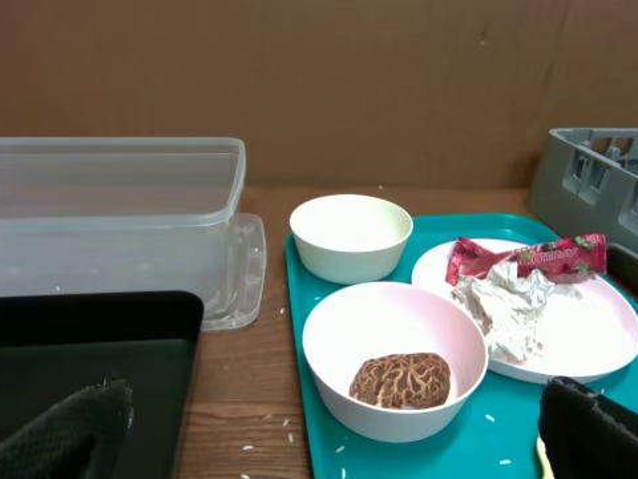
Could you work out the distance between the surface at (53, 371) and the surface at (340, 382)? -> Just about 20.6 cm.
How far back from the lens is the surface at (549, 282)? -> 35.0 cm.
Is the surface at (340, 382) or is the surface at (630, 24) the farther one from the camera? -> The surface at (630, 24) is the farther one.
In three-dimensional space, how far apart are the surface at (630, 24) and the surface at (424, 216)? -> That's roughly 36.0 cm.
What's the camera's distance to the surface at (230, 168)? -> 45.6 cm or so.
Tell me which of the surface at (53, 371) and the surface at (424, 216) sits nearer to the lens. -> It looks like the surface at (53, 371) is nearer.
